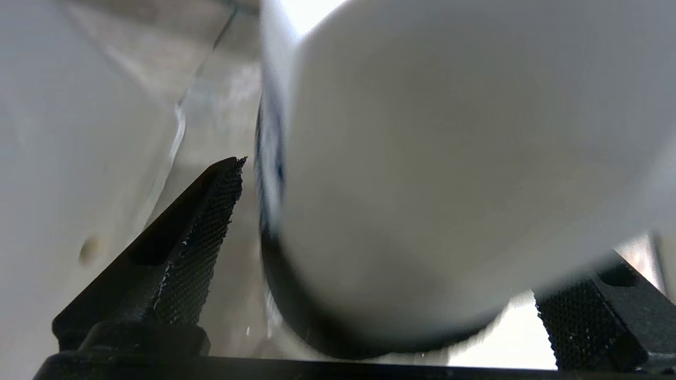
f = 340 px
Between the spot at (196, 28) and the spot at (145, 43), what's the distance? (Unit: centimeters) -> 5.4
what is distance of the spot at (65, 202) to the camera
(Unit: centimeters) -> 19.4
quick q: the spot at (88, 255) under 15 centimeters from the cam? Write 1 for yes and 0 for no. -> 0
